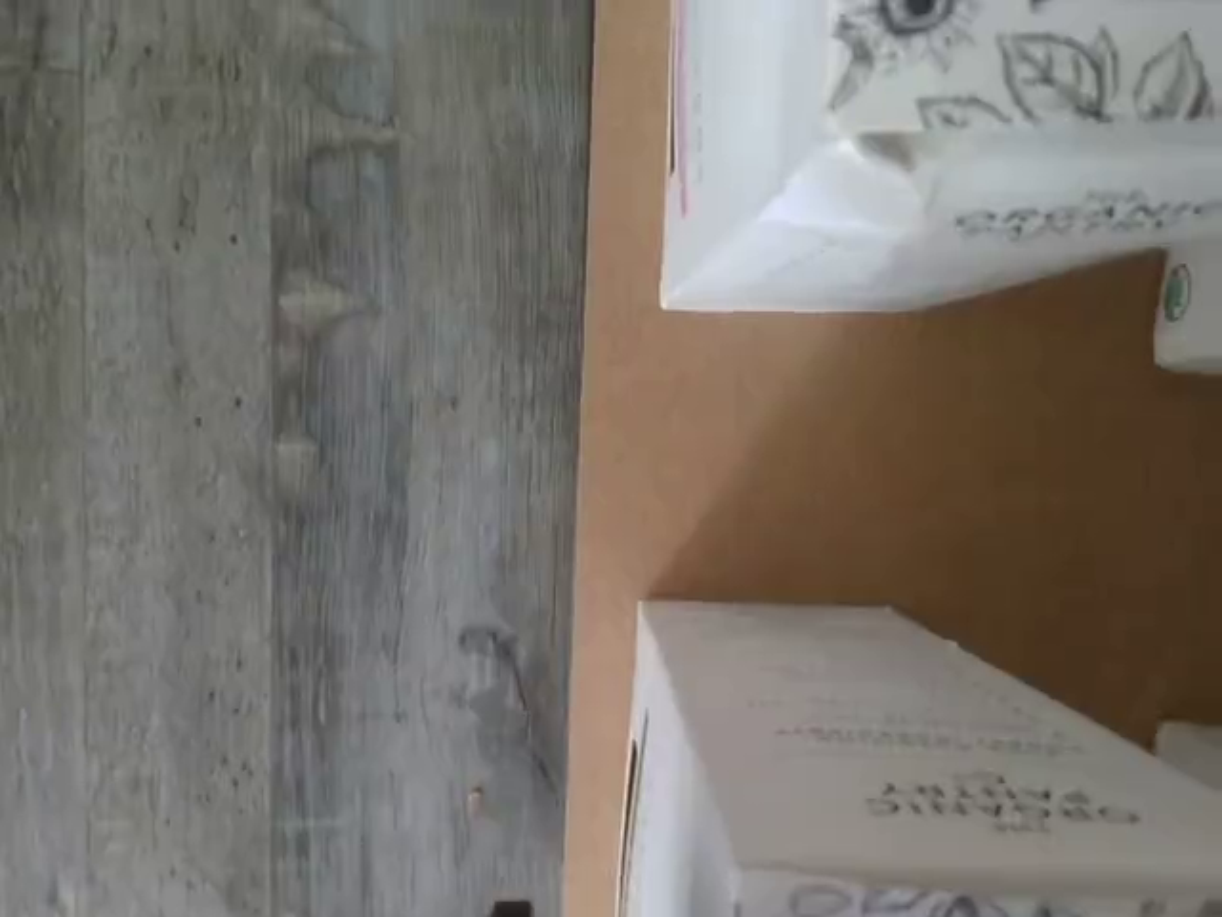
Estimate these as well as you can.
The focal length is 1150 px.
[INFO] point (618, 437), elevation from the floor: 70 mm
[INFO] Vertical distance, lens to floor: 361 mm
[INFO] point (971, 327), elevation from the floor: 78 mm
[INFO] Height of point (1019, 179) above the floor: 249 mm
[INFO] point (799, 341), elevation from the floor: 74 mm
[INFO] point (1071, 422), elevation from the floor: 80 mm
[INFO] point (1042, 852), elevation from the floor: 250 mm
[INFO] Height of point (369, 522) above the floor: 0 mm
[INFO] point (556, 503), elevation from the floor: 0 mm
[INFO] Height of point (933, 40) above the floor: 255 mm
